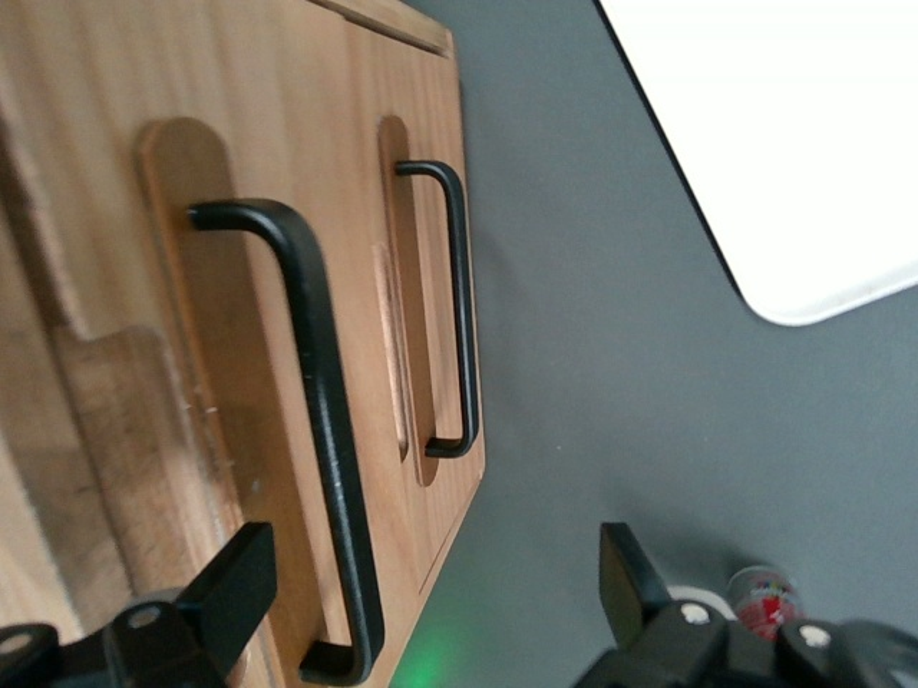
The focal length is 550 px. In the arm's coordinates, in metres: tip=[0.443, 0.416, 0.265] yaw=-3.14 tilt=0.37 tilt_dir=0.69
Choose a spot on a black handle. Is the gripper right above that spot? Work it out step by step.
Black handle: pixel (330, 665)
Where the gripper would land: (563, 284)
Offset right in the image ≈ -0.042 m
Offset up in the image ≈ -0.069 m
Image right, in the arm's axes = (cos(yaw), sin(yaw)) = (cos(-3.14), sin(-3.14)) = (-1.000, -0.002)
Image up, in the arm's axes = (-sin(yaw), cos(yaw)) = (0.002, -1.000)
Move = offset right * image right + offset up * image up = -0.042 * (-1.000, -0.002) + (-0.069) * (0.002, -1.000) = (0.042, 0.069) m
New position = tip + move = (0.443, 0.416) + (0.042, 0.069) = (0.485, 0.485) m
Distance to move = sqrt(0.042^2 + 0.069^2) = 0.081 m
Lined up (within 0.02 m)? 0.081 >= 0.02, so no
